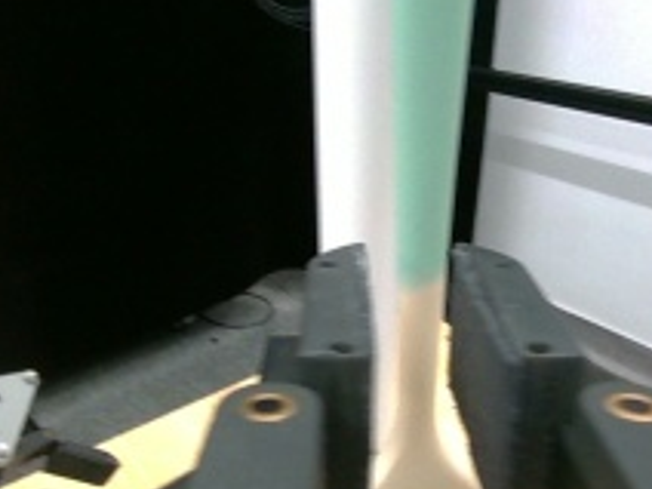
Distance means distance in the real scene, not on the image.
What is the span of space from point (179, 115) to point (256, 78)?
0.210 metres

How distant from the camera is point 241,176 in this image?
164.1 centimetres

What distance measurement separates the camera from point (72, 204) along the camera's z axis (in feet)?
4.602

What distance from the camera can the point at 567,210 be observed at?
5.311ft

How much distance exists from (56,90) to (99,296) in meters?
0.462

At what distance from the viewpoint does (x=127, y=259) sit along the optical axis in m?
1.526

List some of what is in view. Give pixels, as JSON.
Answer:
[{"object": "brush", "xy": [416, 352]}]

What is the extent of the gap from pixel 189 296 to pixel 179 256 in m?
0.115

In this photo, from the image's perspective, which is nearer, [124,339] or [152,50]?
[152,50]

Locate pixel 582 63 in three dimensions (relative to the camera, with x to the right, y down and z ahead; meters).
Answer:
(0.582, -0.410, 1.494)

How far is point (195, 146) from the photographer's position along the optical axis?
153.3cm

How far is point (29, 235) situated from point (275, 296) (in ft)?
2.221

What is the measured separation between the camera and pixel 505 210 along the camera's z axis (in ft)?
5.796

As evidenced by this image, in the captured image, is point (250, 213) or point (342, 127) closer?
point (342, 127)

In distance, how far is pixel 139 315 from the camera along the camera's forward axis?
159.8cm

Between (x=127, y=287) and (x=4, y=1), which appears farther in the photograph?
(x=127, y=287)

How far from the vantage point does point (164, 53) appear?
141.3 centimetres

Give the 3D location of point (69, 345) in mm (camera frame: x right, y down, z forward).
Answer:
(-571, 227, 1507)
